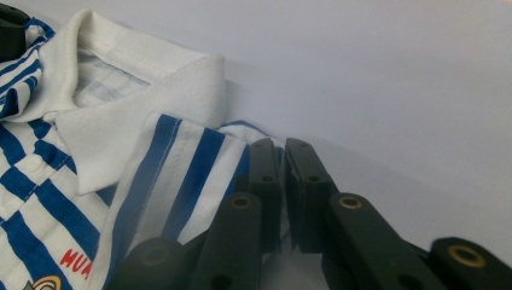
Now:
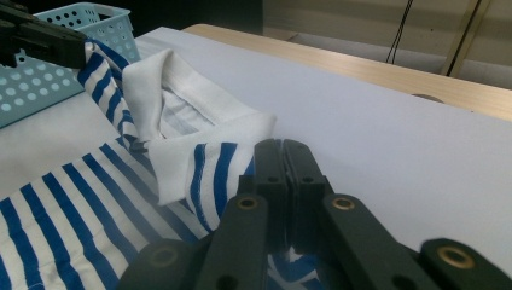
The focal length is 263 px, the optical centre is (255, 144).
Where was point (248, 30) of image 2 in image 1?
out of view
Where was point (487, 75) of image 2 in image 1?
out of view
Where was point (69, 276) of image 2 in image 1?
out of view
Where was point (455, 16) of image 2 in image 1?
out of view
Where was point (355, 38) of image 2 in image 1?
out of view
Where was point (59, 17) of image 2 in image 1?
out of view
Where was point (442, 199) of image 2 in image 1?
[412, 204]
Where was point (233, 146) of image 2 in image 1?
moved
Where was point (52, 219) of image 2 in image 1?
out of view
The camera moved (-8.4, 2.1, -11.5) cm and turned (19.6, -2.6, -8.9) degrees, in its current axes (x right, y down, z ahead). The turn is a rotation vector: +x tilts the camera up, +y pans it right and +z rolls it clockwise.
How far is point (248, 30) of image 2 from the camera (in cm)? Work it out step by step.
In image 1: out of view, so can't triangulate
Depth by eye ≈ 127.5 cm
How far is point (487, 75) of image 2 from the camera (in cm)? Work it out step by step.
In image 1: out of view, so can't triangulate
Depth by eye ≈ 129.5 cm
